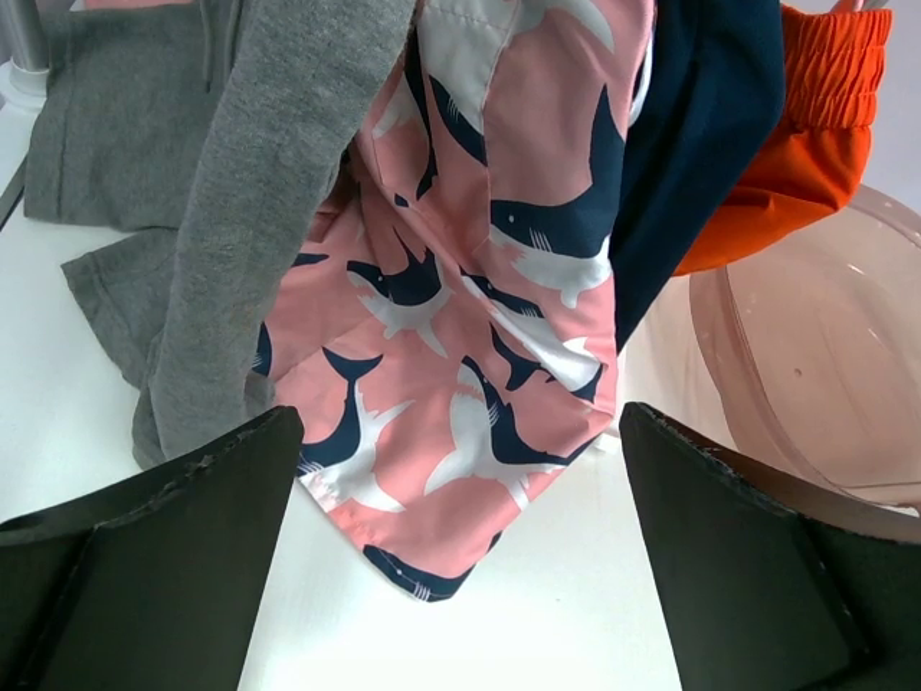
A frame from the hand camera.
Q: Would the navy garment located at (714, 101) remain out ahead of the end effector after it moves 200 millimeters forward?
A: no
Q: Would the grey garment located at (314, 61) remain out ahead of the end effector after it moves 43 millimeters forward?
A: yes
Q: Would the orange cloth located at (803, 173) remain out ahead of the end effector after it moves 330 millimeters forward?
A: no
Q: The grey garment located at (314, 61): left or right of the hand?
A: left
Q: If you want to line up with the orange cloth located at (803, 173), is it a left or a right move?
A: right
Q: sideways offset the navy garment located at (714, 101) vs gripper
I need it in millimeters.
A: 96 right
